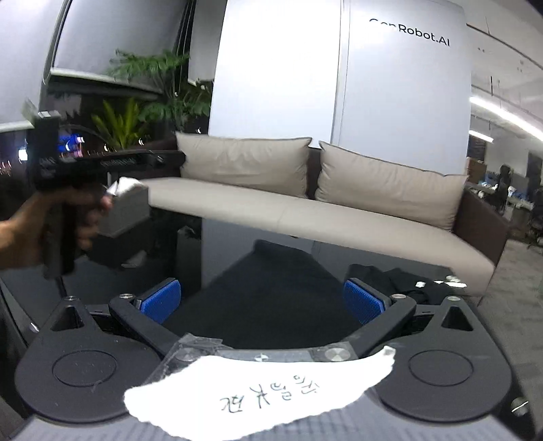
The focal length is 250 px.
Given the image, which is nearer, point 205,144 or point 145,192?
point 145,192

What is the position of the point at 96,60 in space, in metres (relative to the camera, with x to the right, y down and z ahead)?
(-1.379, -1.308, 1.350)

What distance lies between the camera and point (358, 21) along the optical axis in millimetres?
1271

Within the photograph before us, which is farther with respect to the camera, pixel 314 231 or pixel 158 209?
pixel 314 231

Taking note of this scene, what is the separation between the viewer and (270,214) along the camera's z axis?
1.090 m

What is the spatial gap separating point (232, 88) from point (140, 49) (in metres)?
1.121

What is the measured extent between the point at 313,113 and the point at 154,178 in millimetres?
1168

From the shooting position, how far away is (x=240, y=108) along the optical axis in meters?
1.724

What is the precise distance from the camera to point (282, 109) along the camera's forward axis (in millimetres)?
1643

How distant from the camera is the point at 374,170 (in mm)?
1366

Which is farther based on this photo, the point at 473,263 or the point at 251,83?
the point at 251,83

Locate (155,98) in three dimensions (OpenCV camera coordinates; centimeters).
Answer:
(-119.3, -131.4, 223.6)

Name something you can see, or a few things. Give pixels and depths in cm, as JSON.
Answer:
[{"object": "beige sofa", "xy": [305, 217], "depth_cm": 110.7}, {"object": "grey tissue box", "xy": [126, 207], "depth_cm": 61.8}, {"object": "dark garment", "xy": [272, 292], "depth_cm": 44.7}, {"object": "glossy black table", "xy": [190, 258], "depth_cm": 54.0}]

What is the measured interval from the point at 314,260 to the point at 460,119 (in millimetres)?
1588

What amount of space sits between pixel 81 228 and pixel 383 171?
145.2 cm

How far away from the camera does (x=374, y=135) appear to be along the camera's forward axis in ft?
4.945

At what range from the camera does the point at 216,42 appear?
8.208 feet

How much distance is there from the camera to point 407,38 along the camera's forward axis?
1.207 meters
